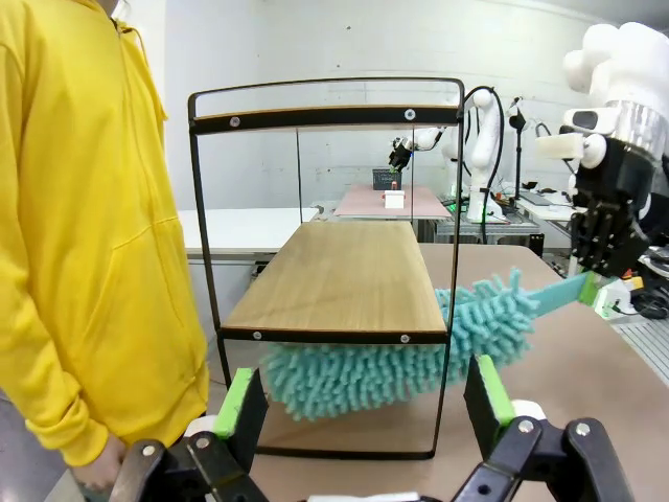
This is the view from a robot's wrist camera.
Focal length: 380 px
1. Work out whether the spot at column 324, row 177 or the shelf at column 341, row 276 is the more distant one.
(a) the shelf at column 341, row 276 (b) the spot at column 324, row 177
(b)
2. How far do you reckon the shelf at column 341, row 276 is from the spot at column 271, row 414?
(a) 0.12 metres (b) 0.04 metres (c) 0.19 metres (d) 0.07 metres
(c)
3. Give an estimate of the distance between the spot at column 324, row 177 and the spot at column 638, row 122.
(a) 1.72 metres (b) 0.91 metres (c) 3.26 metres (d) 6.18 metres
(c)
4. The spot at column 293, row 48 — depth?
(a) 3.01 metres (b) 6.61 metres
(a)
